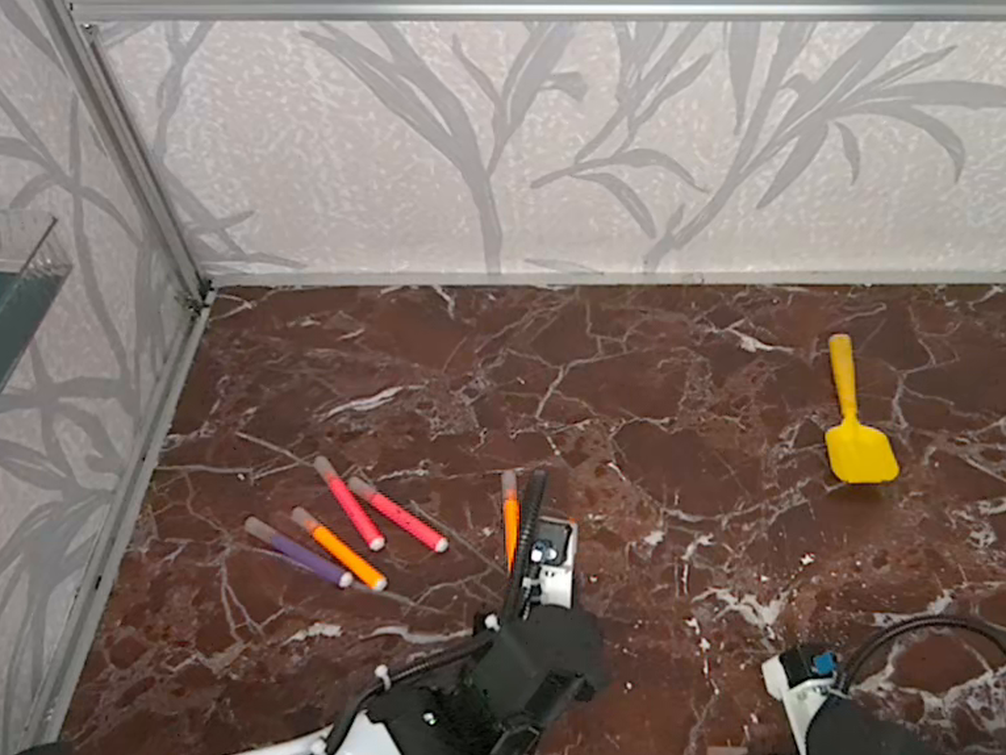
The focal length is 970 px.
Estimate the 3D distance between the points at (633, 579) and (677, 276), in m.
0.447
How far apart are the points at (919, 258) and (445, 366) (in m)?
0.631
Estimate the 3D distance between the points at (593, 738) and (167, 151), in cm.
80.6
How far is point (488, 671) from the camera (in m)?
0.631
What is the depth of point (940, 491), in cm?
104.5
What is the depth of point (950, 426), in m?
1.098
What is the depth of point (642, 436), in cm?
109.0
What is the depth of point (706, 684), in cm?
90.6
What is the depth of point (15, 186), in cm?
93.1
